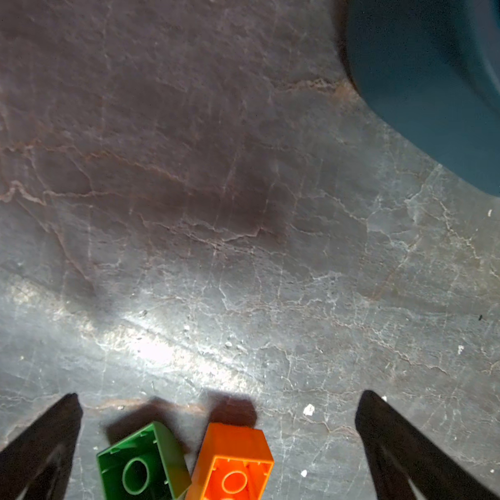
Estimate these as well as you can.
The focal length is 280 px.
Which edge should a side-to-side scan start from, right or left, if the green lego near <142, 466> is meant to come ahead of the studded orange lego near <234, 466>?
left
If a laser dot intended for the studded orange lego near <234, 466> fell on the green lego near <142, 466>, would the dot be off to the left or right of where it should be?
left
